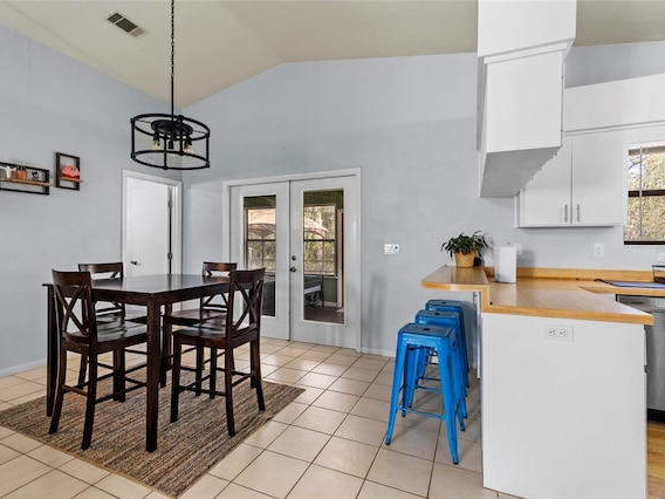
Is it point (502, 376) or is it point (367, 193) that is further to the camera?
point (367, 193)

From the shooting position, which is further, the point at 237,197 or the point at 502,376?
the point at 237,197

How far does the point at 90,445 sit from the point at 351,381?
1970 millimetres

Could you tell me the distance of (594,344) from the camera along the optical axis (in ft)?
5.77

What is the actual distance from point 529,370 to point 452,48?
3.13m

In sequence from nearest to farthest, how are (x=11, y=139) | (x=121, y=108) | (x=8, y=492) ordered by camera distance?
1. (x=8, y=492)
2. (x=11, y=139)
3. (x=121, y=108)

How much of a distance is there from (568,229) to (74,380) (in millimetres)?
4603

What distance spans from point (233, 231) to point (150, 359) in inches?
114

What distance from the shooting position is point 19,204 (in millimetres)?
3349

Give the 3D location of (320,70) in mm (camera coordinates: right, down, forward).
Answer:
(-147, -2087, 4306)

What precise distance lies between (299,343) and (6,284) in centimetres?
294

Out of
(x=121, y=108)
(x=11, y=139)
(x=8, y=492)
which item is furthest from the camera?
(x=121, y=108)

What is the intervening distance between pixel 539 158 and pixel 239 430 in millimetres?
2465

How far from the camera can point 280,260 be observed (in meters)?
4.62

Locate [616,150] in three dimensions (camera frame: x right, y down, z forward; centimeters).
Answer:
(225, -78, 298)

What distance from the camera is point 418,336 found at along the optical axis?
2.18 m

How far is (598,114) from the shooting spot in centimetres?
300

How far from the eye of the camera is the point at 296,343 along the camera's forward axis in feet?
14.7

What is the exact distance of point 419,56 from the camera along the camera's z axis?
385cm

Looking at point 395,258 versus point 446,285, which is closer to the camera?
point 446,285

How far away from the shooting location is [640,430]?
1.70 meters

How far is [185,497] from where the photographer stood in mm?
1814

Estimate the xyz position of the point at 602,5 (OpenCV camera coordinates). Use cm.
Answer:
(200, -181, 278)
